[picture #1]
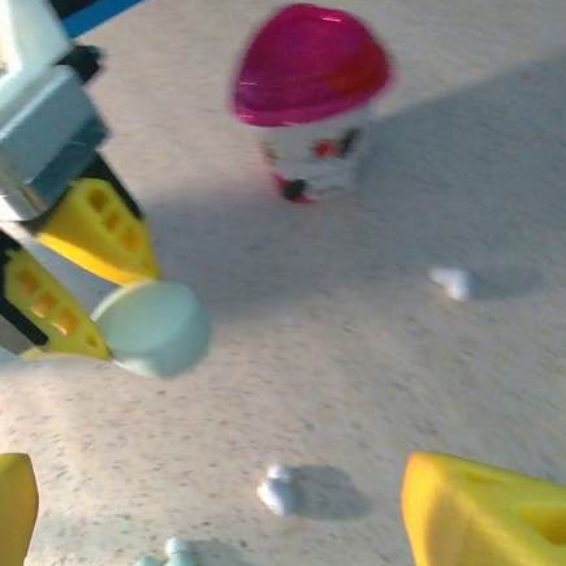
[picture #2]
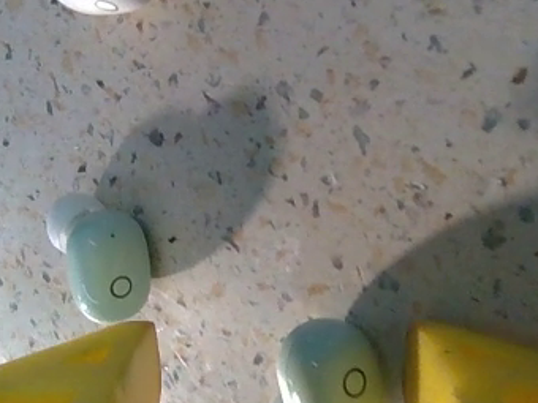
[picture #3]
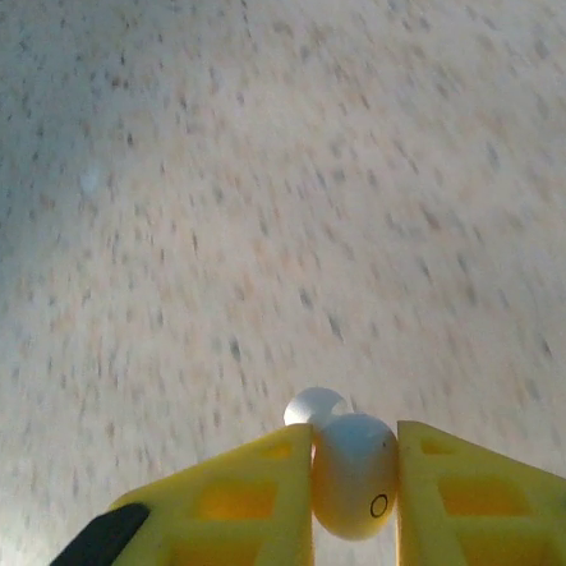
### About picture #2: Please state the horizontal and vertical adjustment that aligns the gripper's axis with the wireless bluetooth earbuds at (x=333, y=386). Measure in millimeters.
Right 8 millimeters / down 2 millimeters

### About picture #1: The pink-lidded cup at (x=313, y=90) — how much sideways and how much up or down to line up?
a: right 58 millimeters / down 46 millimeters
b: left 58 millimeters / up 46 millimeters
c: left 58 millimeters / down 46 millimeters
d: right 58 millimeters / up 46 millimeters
d

